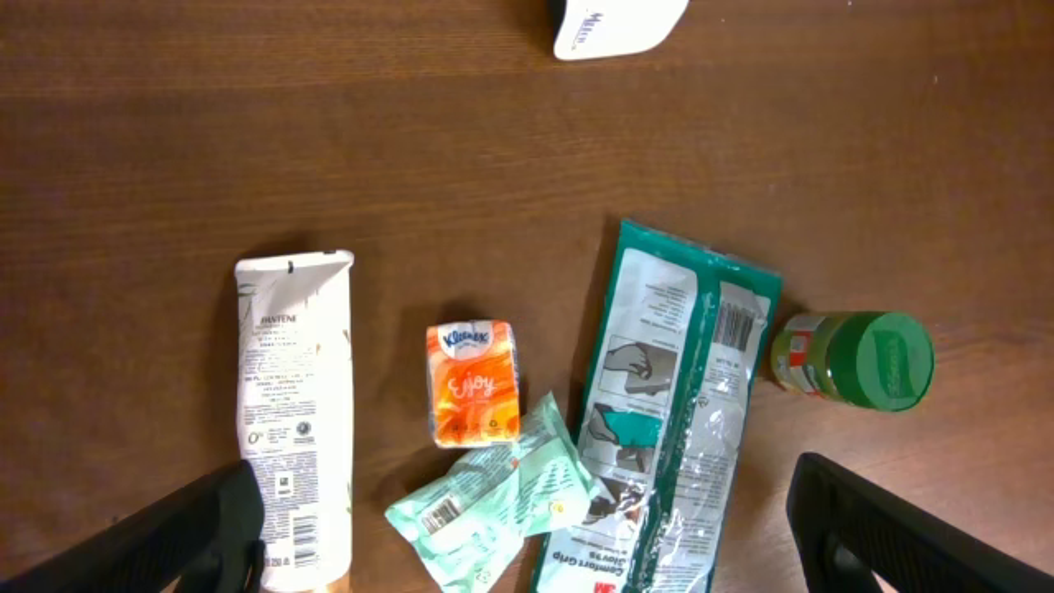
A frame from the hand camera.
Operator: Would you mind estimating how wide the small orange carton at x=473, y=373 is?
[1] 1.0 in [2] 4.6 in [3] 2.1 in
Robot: 3
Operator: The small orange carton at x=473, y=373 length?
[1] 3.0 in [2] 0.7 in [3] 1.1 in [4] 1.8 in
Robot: 1
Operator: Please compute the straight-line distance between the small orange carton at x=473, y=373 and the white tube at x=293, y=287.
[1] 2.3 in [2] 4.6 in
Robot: 2
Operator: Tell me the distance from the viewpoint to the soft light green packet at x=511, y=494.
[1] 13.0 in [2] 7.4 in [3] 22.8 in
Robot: 1
